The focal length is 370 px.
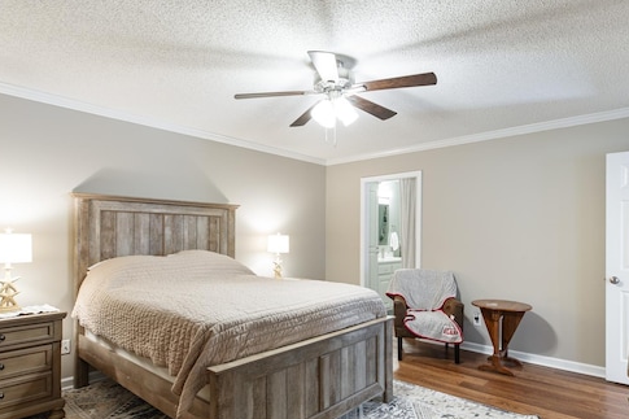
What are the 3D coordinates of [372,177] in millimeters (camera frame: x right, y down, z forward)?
(788, -421, 5003)

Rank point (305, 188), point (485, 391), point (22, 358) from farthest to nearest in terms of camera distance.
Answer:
1. point (305, 188)
2. point (485, 391)
3. point (22, 358)

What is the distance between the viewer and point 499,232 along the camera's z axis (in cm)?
391

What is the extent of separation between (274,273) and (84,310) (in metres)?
2.18

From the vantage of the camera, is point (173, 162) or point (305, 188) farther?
point (305, 188)

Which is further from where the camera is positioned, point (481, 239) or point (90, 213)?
point (481, 239)

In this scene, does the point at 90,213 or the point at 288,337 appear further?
the point at 90,213

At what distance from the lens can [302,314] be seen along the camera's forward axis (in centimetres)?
215

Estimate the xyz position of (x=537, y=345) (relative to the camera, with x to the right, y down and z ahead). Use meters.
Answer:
(2.23, 1.37, 3.58)

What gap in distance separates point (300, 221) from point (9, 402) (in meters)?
3.46

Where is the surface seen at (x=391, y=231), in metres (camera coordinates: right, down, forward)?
(1.26, 0.38, 6.02)

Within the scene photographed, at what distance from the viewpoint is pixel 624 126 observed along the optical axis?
3.28 meters

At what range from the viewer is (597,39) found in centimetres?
215

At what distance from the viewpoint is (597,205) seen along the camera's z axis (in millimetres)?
3360

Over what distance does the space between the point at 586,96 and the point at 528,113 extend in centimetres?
47

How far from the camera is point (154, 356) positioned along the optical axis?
1.98m

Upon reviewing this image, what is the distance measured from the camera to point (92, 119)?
3.32 meters

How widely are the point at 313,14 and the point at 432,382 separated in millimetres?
2949

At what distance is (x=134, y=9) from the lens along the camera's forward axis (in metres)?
1.94

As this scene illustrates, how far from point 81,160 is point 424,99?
115 inches

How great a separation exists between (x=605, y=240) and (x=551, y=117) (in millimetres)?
1223

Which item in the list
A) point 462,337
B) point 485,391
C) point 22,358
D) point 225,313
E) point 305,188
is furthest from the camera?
point 305,188

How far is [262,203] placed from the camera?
4.63 metres
